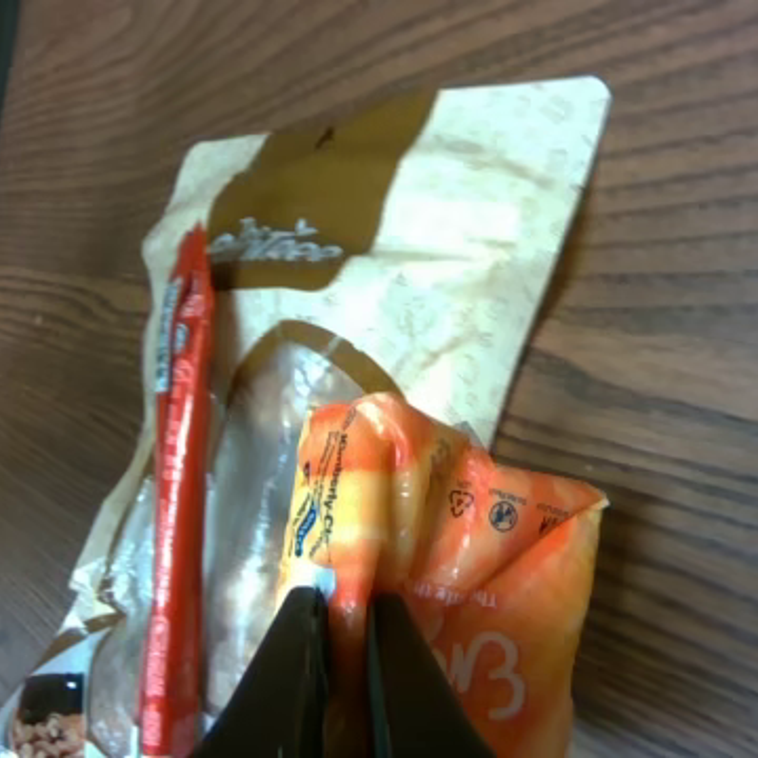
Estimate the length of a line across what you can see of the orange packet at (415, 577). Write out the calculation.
Actual size ≈ 4.6 cm
Endpoints: (283, 557), (587, 604)
Size in the image = √((587 - 283)² + (604 - 557)²) = 308 px
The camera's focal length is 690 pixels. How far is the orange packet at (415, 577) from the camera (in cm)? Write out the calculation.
Distance = focal length · actual size / size in the image = 690 · 4.6 / 308 = 10.3 cm
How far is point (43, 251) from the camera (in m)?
0.329
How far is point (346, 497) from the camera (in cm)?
9.5
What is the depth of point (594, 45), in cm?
15.1
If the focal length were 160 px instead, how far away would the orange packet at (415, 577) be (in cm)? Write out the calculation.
Distance = focal length · actual size / size in the image = 160 · 4.6 / 308 = 2.4 cm
